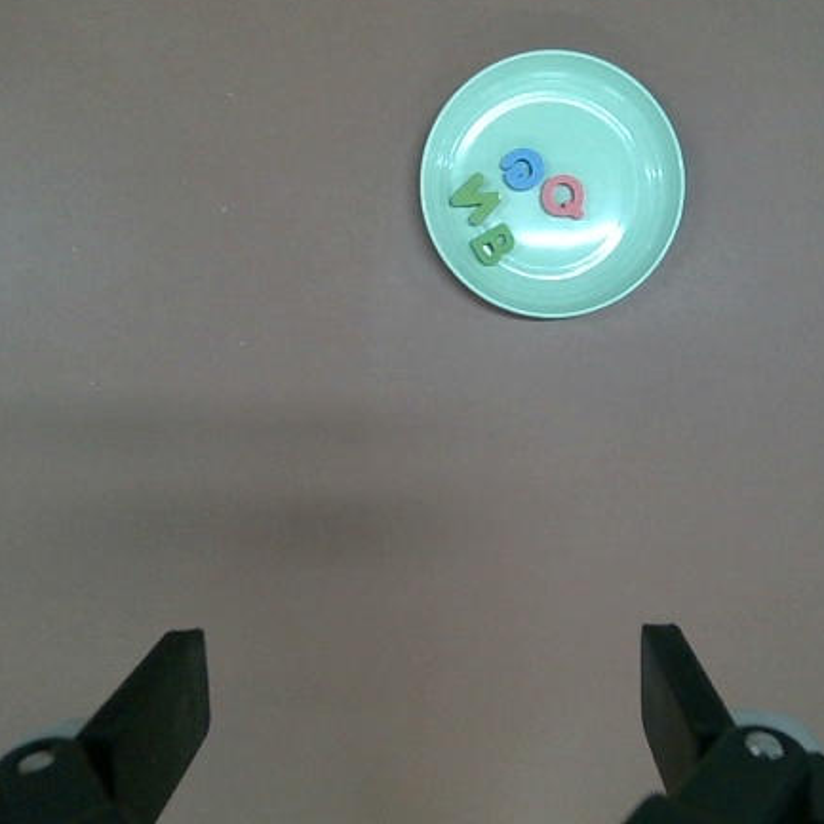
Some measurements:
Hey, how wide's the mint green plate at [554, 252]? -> 7.8 in
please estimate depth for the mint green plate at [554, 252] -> 22.4 in
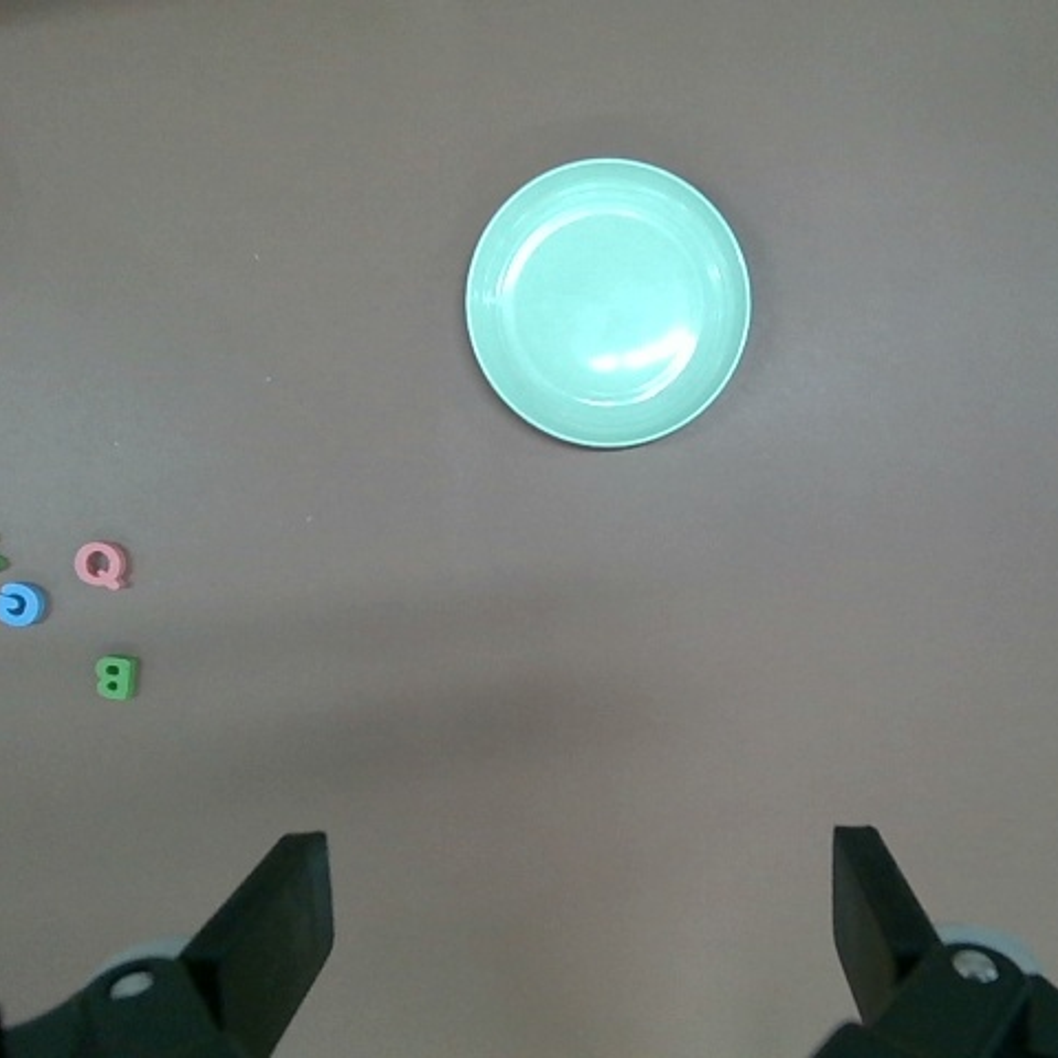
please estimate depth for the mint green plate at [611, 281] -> 23.9 in
